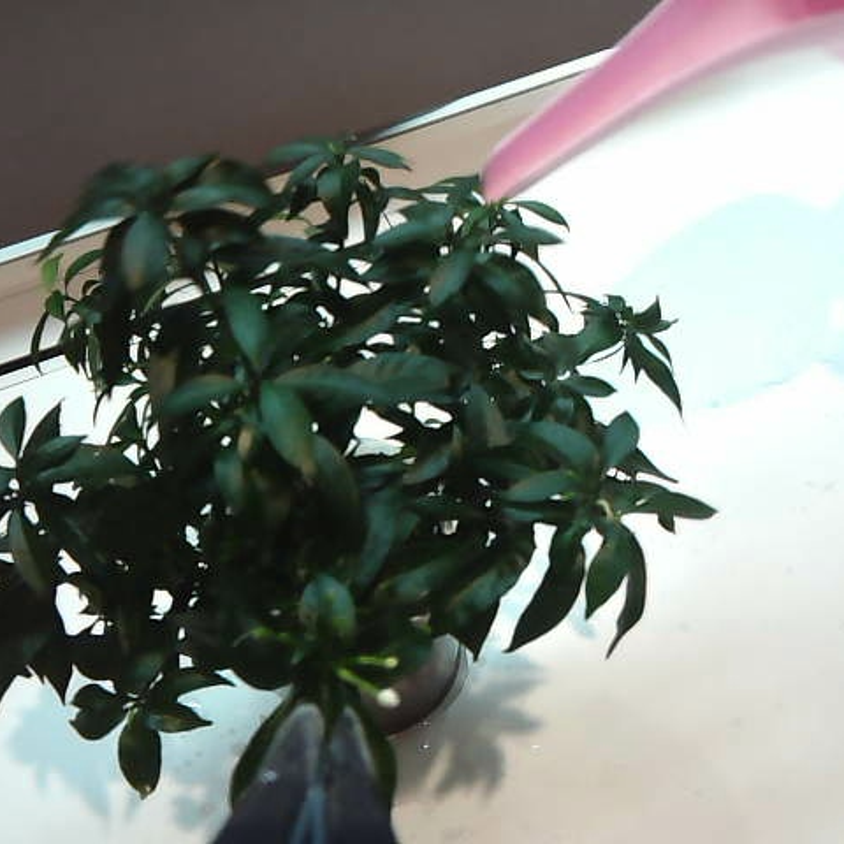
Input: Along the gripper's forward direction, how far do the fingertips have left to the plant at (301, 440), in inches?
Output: about 2.9 in
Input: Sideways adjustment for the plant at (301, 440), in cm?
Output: left 1.2 cm
